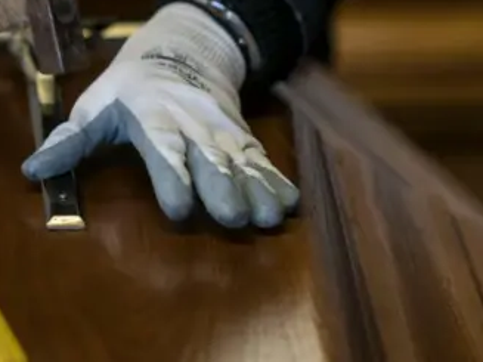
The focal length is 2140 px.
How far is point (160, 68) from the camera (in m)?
1.564
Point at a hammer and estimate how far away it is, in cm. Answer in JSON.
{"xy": [5, 3], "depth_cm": 152.1}
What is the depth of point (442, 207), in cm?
155.6
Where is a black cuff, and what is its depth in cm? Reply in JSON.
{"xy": [251, 12], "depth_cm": 163.6}
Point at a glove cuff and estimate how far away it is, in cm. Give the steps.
Location: (189, 42)
Opposite edges: (144, 27), (245, 62)
Size in the image = sqrt((245 - 144)**2 + (62 - 27)**2) = 107 px
Physical size ~ 8.1 cm
Distance = focal length * physical size / size in the image = 2140 * 8.1 / 107 = 162.0 cm
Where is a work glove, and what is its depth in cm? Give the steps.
Location: (176, 121)
Opposite edges: (105, 71), (291, 207)
Size in the image = sqrt((291 - 105)**2 + (207 - 71)**2) = 230 px
Physical size ~ 16.4 cm
Distance = focal length * physical size / size in the image = 2140 * 16.4 / 230 = 152.6 cm
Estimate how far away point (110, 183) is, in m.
1.516
